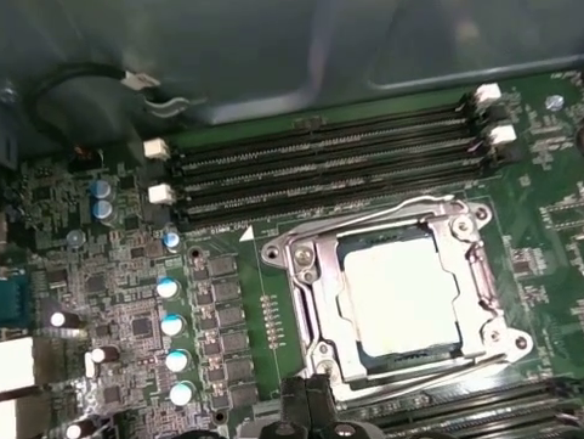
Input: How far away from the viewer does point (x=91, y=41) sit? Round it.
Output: 0.16 metres.
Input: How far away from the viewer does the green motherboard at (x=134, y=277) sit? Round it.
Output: 0.20 metres.
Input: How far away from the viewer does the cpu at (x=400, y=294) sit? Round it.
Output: 0.20 metres.
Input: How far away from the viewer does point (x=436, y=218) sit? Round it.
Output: 0.21 metres.
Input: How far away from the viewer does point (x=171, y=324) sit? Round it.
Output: 0.19 metres.
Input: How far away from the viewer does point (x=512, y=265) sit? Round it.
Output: 0.21 metres.
